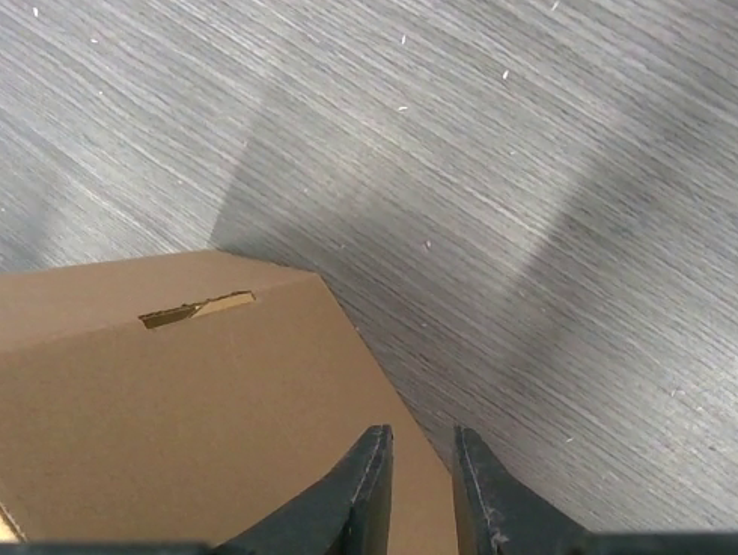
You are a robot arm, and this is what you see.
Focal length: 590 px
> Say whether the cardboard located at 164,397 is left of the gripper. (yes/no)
Yes.
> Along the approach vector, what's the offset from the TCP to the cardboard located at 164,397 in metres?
0.009 m.
